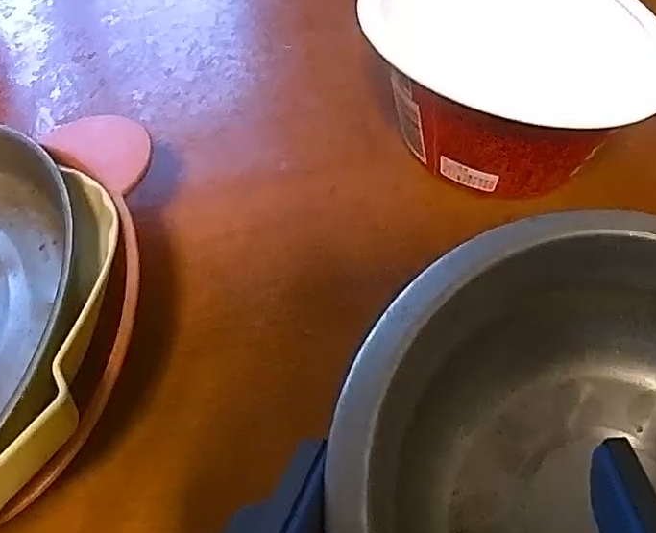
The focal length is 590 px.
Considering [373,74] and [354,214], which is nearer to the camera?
[354,214]

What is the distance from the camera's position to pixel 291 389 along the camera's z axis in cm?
16.4

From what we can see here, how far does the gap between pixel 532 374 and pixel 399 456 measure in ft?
0.157

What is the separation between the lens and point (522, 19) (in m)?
0.178

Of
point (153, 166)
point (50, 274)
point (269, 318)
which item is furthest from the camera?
point (153, 166)

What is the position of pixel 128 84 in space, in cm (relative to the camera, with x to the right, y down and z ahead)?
(-9.0, -7.8, 24.0)

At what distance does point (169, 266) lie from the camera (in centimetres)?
18.8

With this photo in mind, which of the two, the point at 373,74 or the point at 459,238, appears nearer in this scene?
the point at 459,238

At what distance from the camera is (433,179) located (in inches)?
8.04

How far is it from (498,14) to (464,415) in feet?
0.426

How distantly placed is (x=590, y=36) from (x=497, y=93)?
0.054m

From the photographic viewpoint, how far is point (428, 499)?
133mm

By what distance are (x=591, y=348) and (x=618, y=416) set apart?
0.021m

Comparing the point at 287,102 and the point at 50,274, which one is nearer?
the point at 50,274

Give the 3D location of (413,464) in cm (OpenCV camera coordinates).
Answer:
(1.9, 4.5, 12.9)

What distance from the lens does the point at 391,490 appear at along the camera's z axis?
11.3 cm

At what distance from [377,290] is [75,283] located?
0.294ft

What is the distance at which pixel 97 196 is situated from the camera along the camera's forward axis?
166 mm

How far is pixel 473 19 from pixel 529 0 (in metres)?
0.029

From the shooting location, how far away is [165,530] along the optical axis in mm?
143

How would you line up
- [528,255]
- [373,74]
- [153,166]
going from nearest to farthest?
[528,255], [153,166], [373,74]

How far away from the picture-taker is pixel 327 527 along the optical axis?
4.02 inches

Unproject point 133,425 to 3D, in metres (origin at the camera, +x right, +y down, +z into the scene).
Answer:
(-0.058, 0.044, 0.160)
